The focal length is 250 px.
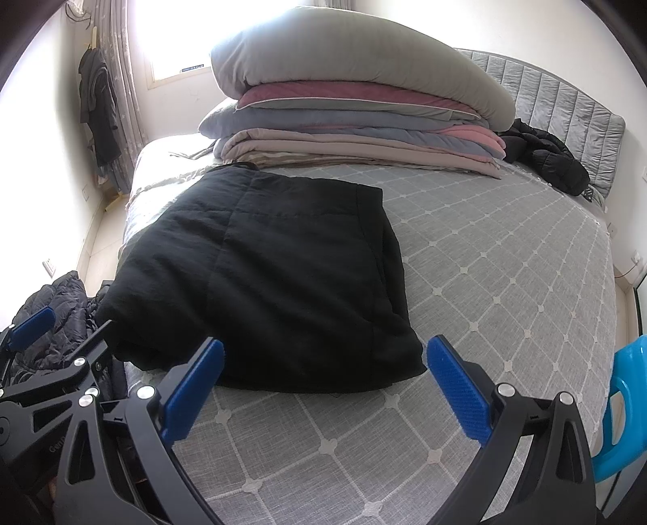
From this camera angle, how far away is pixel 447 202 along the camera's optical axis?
0.55m

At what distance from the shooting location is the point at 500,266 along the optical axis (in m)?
0.40

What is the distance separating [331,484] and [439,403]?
0.492 ft

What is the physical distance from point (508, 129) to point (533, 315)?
3.557 ft

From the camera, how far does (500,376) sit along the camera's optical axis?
0.820 feet

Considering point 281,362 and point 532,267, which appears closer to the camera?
point 281,362

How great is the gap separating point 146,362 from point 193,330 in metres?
0.10

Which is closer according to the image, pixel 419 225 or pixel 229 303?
pixel 229 303

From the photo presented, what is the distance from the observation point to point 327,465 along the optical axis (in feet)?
0.64

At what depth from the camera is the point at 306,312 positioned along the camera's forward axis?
0.24 metres

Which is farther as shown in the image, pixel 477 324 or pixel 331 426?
pixel 477 324

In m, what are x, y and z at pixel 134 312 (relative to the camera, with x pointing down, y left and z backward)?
(0.044, 0.200, -0.203)

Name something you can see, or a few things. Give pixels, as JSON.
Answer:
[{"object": "blue plastic chair", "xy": [622, 408]}]

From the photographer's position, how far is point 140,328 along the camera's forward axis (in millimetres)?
205

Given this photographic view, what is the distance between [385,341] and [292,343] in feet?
0.30

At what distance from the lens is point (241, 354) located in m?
0.23

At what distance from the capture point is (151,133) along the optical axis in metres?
1.86

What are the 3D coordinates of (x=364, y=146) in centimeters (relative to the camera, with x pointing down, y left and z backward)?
(-40.9, -13.3, -74.1)
